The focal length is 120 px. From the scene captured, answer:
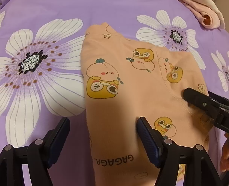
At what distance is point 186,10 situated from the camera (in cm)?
31.2

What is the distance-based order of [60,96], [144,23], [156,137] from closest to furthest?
[156,137]
[60,96]
[144,23]

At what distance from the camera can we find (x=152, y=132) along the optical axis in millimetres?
87

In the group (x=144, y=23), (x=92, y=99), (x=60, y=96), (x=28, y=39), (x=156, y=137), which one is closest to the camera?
(x=156, y=137)

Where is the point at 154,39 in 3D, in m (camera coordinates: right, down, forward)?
(0.091, -0.119, 0.231)

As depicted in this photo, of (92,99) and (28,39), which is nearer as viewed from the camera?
(92,99)

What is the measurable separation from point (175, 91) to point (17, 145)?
8.79 inches

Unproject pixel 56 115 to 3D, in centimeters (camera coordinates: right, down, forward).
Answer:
(-6.9, 2.7, 12.6)

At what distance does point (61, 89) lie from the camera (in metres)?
0.141

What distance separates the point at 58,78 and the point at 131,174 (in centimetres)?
14.4

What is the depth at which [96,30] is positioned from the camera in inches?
5.90

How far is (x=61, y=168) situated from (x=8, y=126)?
9.0 centimetres

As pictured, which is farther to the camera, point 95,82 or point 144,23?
point 144,23

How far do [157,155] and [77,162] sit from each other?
88mm

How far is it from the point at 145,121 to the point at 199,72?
12.9 centimetres

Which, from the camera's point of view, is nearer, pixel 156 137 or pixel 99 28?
pixel 156 137

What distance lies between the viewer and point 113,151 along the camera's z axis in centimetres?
8.5

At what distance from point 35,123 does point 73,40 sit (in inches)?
5.84

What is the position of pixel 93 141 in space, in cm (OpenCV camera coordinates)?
(-1.7, 4.0, 9.0)

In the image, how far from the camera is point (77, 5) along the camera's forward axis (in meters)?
0.231

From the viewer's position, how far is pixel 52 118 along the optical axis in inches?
4.85

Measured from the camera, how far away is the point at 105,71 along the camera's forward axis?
120 mm

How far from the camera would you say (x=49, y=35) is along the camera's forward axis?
0.576 feet
